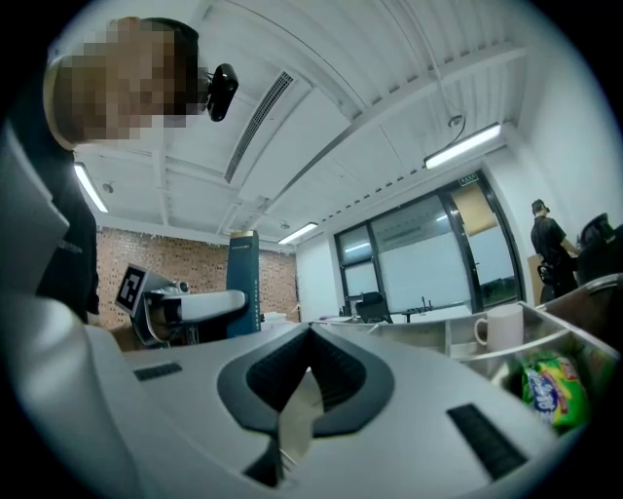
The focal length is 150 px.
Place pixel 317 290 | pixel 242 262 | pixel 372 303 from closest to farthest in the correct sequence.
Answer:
pixel 242 262 < pixel 372 303 < pixel 317 290

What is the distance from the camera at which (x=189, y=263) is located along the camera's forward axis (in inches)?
109.77

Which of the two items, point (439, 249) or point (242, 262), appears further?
point (439, 249)

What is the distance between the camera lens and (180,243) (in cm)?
276.3

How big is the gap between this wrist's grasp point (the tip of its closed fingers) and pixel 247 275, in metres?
0.100

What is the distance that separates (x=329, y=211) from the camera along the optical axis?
3.334 meters

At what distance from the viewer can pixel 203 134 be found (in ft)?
3.870

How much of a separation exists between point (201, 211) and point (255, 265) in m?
3.260

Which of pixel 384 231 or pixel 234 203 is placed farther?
pixel 384 231

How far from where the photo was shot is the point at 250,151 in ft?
4.698

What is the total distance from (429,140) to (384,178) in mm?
1013

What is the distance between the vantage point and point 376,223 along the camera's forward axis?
10.474 ft

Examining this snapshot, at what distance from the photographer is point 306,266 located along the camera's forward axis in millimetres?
4135

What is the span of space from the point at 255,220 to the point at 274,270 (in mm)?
1521

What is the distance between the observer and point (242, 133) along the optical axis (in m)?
1.172

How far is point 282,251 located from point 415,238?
11.172 ft

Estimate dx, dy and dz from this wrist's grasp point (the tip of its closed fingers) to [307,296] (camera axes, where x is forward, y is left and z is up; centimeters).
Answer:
(387.5, 13.1, -129.2)

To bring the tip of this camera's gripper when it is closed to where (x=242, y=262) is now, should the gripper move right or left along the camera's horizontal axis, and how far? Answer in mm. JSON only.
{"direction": "left", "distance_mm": 80}

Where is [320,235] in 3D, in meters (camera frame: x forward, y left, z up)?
(3.905, -0.232, 0.352)

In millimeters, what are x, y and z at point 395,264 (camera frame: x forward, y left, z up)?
(2798, -1731, -333)

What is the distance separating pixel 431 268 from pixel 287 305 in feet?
11.622

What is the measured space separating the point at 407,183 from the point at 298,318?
4210 mm

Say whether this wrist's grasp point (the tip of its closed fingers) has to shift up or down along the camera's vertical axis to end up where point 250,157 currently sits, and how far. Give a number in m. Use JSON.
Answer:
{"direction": "up", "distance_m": 1.141}

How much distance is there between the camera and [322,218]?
12.018 ft

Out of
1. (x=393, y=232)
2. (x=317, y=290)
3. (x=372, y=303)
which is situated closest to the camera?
(x=372, y=303)

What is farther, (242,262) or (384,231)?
(384,231)

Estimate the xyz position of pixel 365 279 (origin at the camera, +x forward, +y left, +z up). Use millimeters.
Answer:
(3158, -1200, -690)
